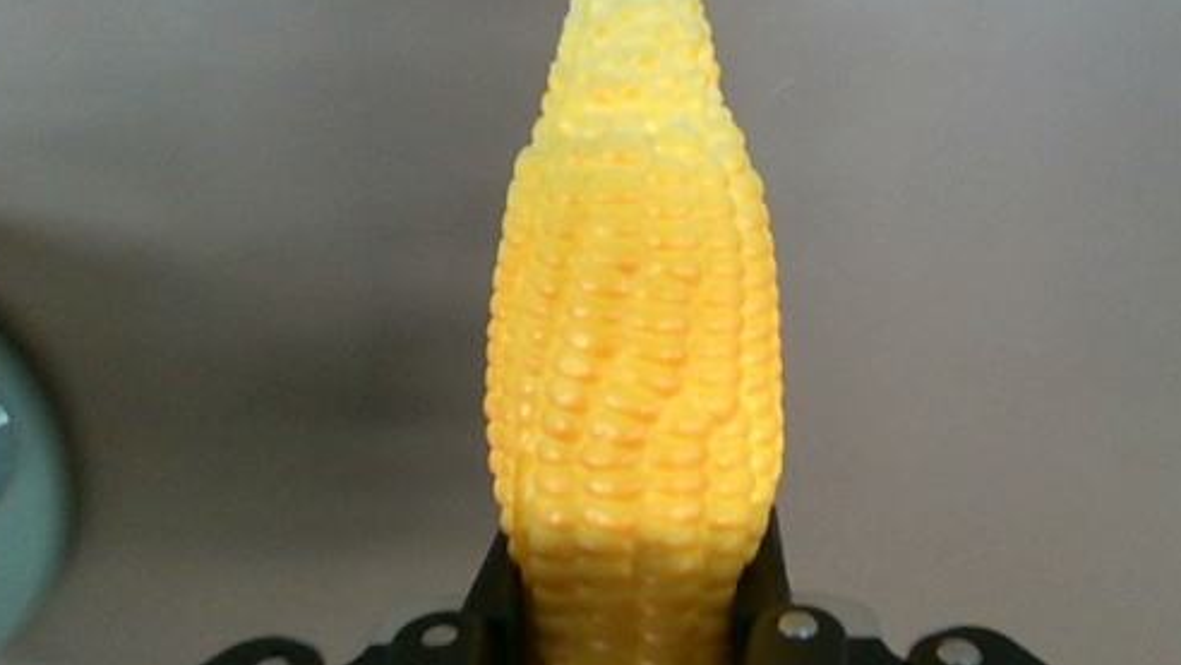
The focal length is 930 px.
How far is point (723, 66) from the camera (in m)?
0.37
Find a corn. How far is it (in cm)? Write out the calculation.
Location: (632, 361)
Endpoints: (488, 349), (778, 349)
Apparent span = 778 - 488 = 290 px
Physical span: about 4.0 cm
Depth = focal length * physical span / apparent span = 930 * 4.0 / 290 = 12.8 cm
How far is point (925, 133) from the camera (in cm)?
37.6
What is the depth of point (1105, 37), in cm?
36.0
